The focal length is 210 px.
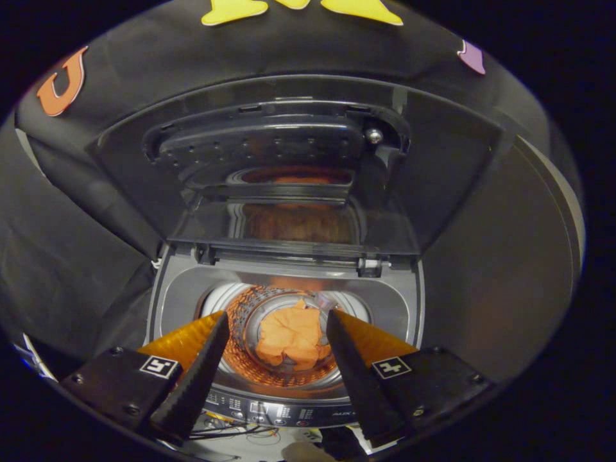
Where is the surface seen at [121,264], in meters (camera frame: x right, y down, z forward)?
(-0.913, 0.194, 0.694)

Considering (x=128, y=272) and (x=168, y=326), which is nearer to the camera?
(x=168, y=326)

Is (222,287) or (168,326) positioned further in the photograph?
(222,287)

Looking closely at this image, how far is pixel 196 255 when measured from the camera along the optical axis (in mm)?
236

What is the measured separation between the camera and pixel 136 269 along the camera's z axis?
0.82m

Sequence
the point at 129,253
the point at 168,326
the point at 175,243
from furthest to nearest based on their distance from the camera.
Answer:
1. the point at 129,253
2. the point at 175,243
3. the point at 168,326

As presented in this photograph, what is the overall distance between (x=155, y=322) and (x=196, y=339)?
17.7 centimetres

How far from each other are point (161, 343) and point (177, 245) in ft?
0.66

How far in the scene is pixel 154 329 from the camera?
185 mm

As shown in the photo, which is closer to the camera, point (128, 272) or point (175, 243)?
point (175, 243)

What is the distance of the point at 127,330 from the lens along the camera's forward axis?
693mm

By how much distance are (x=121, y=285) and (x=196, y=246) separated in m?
1.01

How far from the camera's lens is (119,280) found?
691 millimetres

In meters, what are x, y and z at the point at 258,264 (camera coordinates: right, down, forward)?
(-0.060, 0.046, 0.243)

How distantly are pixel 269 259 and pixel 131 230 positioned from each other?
853 mm

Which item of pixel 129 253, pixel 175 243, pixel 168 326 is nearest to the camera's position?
pixel 168 326

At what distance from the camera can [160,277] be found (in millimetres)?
221

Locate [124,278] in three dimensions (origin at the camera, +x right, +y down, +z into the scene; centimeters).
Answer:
(-95.2, 28.9, 73.1)

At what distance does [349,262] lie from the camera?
246mm

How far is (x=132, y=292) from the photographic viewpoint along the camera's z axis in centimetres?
81.3

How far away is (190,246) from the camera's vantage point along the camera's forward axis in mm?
245

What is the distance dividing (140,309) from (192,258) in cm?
117.2
